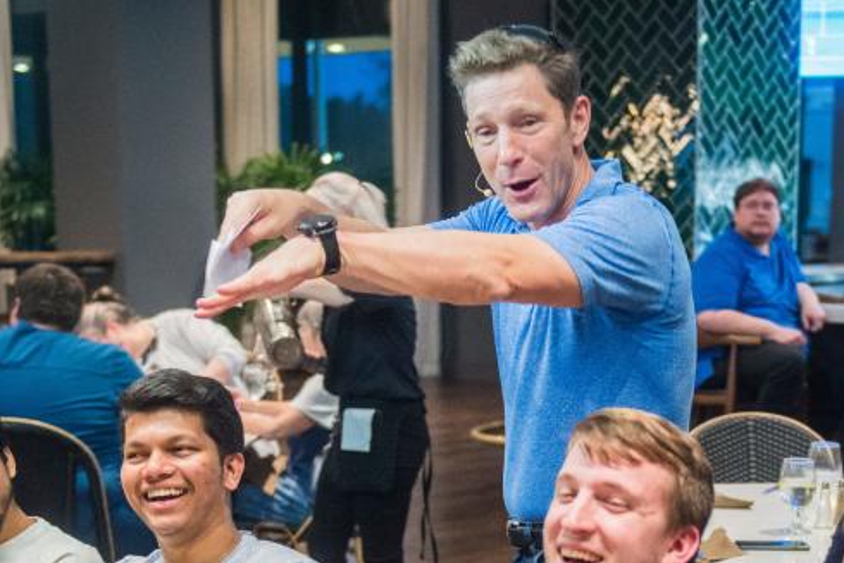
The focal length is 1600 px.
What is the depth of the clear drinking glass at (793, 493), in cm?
384.4
